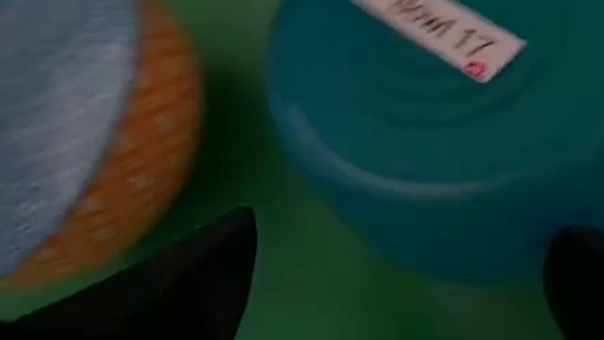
[request] hey which is further back, the spot at (525, 119) or the spot at (159, 120)
[reply] The spot at (159, 120) is farther.
[request] From where this photo was taken, how far away is the spot at (300, 325)?
[reply] Maybe 14.8 cm.
[request] Identify the one closer to the camera: the spot at (437, 76) or the spot at (282, 65).
[reply] The spot at (437, 76) sits closer.
